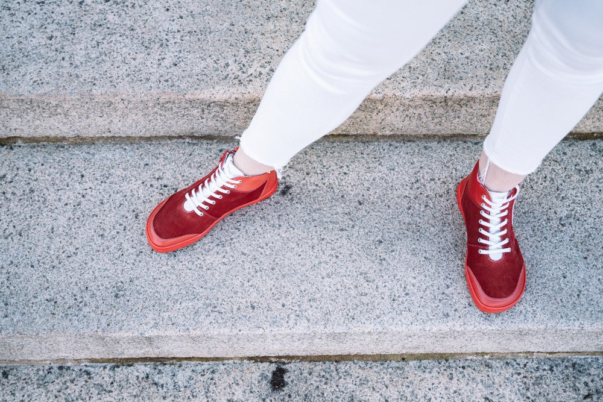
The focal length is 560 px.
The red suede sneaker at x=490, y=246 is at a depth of 0.920 metres.
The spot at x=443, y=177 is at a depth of 1.043 metres.
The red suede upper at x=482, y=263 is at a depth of 0.915 metres.
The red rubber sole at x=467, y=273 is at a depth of 0.924 metres.
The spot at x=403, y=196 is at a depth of 1.020 metres.
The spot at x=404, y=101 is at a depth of 1.007 metres.
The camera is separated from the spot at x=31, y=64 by 1.008 metres.
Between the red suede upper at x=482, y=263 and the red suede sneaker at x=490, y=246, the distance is 0.032 metres.
